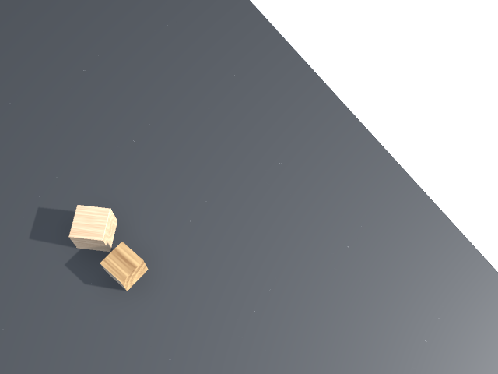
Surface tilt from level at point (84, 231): 0°
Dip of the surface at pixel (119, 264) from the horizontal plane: 0°
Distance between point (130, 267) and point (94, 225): 0.074 metres
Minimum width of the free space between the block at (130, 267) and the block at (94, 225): 0.017 metres
